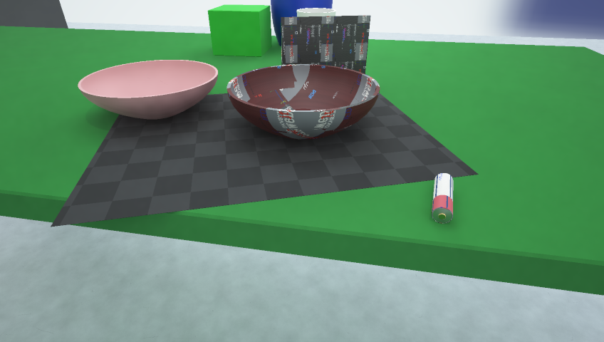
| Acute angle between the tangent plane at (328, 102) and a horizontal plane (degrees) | 36° |
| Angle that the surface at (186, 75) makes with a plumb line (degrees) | 43° |
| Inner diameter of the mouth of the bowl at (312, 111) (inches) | 6.1 in |
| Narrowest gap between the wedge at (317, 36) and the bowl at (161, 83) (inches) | 3.8 in |
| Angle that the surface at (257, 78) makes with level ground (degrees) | 73° |
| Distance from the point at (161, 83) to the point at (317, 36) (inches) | 8.8 in |
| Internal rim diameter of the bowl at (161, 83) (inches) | 5.9 in |
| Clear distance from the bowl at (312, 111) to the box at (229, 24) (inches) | 9.9 in |
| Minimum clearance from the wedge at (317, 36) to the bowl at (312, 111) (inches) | 2.0 in |
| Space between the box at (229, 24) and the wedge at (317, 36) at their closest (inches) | 7.2 in |
